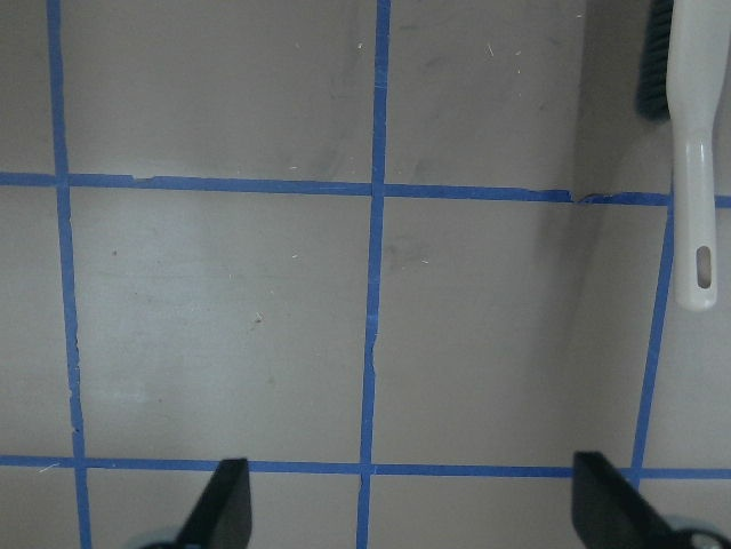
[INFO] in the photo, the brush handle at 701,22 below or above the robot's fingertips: above
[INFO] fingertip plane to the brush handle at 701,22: 20.9cm
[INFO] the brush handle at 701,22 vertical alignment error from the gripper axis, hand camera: up by 20.4cm
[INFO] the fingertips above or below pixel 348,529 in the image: above
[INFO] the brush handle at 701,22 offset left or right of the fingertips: right by 20.5cm
